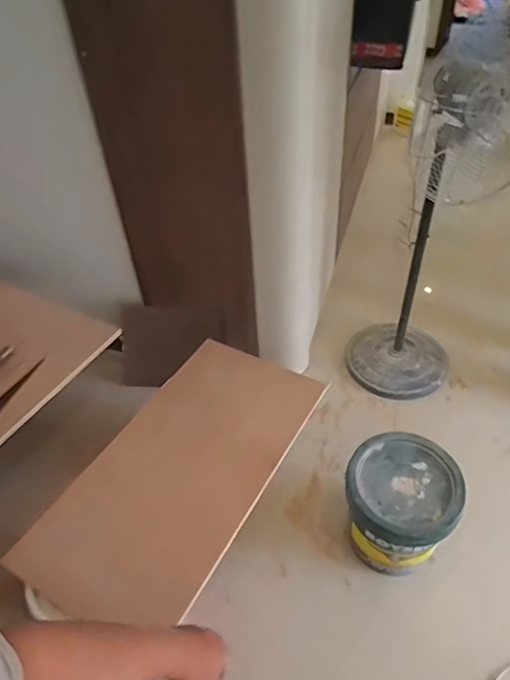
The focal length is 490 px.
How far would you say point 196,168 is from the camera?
177.8 centimetres

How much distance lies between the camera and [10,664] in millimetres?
334

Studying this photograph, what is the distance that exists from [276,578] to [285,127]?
126.4cm

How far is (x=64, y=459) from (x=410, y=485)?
1.211 meters

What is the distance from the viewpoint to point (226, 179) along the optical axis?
1811 millimetres

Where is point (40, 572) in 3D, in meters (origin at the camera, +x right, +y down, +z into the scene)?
(-0.460, 0.504, 1.077)

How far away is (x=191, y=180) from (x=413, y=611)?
154.7cm

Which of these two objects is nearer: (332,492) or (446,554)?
(446,554)

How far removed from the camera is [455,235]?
2.008 meters

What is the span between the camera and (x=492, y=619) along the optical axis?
1.262 meters

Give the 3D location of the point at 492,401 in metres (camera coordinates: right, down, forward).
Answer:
(0.885, 0.228, 1.782)

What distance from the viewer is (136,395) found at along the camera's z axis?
1.875 metres

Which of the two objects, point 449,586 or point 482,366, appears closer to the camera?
point 449,586

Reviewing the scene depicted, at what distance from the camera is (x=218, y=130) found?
169.0cm

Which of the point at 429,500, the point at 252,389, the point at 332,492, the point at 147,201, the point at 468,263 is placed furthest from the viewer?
the point at 468,263

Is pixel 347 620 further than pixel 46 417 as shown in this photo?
No

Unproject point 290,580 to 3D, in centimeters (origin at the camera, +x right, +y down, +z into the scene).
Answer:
(10.0, 67.5, 136.5)

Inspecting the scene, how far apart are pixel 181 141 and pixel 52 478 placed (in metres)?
1.267

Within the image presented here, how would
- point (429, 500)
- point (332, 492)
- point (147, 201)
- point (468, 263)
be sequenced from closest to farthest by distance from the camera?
point (429, 500)
point (332, 492)
point (147, 201)
point (468, 263)

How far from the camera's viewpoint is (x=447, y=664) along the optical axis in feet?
3.962

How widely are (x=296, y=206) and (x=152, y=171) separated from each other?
0.530 meters

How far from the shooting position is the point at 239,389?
1.370 meters

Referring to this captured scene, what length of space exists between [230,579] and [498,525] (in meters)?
0.804
